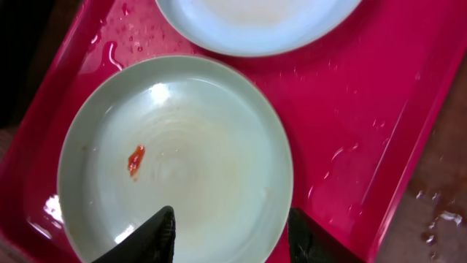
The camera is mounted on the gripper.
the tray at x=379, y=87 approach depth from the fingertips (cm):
10.6
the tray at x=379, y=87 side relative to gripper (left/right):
right
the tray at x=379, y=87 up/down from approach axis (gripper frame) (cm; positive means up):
2.7
